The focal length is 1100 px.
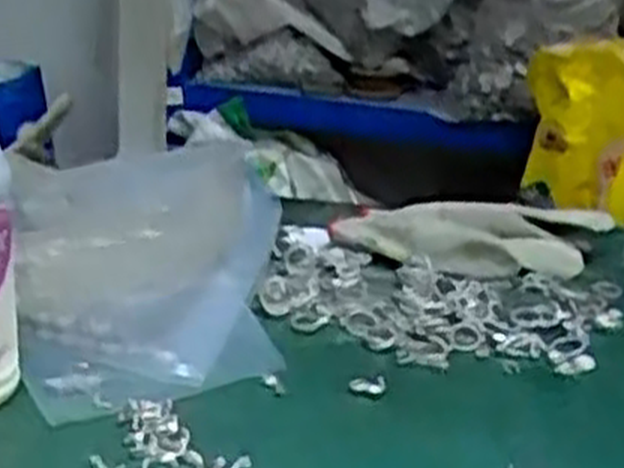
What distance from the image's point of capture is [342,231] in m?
0.836

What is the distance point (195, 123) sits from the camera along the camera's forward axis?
6.589ft

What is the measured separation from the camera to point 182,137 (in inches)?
78.24

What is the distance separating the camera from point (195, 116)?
6.584 ft

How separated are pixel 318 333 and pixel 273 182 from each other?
4.294 feet

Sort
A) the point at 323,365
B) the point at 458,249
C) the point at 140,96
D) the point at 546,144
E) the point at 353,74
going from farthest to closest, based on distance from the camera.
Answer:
the point at 353,74 > the point at 546,144 > the point at 140,96 > the point at 458,249 > the point at 323,365

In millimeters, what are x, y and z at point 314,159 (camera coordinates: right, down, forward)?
(4, -141, 2127)

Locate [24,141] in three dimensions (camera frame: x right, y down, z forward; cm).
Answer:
(-23.2, -7.5, 88.5)

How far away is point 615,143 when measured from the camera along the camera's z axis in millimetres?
1718

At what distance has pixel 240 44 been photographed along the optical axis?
2023 millimetres

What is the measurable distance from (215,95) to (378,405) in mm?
1483

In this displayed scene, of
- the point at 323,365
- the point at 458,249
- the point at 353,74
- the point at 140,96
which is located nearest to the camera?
the point at 323,365

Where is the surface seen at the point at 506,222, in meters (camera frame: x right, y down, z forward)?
(0.146, -0.008, 0.843)

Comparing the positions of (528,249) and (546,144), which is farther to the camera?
(546,144)

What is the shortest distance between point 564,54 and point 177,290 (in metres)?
1.128

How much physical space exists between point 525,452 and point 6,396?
0.949 feet

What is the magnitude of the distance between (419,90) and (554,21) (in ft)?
1.149

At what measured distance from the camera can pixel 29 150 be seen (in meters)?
0.893

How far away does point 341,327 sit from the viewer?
725mm

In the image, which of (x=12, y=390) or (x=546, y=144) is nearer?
(x=12, y=390)

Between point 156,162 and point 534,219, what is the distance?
0.288m

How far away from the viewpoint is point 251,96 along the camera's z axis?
6.561 feet

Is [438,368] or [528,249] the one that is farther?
[528,249]
